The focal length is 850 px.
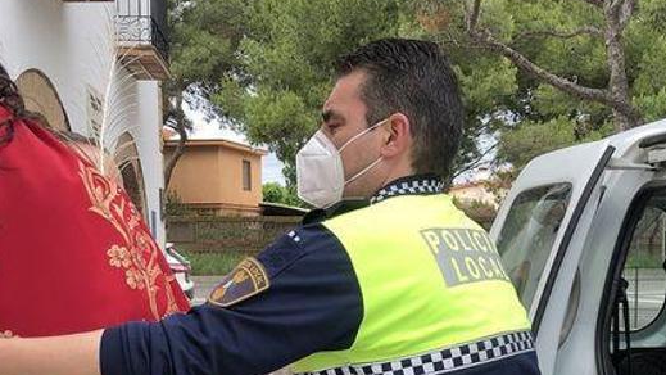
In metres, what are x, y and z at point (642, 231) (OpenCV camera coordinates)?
(0.95, 0.14, 2.57)

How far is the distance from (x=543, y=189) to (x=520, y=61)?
1034 cm

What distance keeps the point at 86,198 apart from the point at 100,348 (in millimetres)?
322

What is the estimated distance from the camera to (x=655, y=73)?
1588 centimetres

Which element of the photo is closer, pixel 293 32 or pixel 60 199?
pixel 60 199

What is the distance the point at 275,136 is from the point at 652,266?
18.0 m

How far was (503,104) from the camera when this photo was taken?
20.9 metres

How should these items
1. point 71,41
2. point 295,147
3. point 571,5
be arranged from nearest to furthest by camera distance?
point 71,41
point 571,5
point 295,147

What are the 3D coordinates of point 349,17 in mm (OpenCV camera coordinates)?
(335, -3336, 16884)

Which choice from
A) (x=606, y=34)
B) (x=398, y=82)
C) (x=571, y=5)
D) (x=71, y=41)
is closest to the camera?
(x=398, y=82)

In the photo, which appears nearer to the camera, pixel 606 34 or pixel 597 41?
pixel 606 34

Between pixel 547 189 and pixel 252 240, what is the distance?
22792mm

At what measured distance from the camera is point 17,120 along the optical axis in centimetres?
161

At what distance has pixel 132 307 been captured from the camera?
1587 mm

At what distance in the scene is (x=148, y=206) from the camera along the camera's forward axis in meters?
13.7

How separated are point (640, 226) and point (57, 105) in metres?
6.33

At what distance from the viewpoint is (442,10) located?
469 inches

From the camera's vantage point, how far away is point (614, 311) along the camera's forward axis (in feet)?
7.76

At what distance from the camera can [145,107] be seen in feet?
44.1

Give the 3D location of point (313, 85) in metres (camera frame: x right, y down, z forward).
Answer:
(-0.44, -2.33, 19.60)

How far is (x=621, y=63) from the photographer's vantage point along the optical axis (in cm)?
1220

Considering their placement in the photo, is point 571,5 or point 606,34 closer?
point 606,34

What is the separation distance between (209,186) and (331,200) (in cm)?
2836
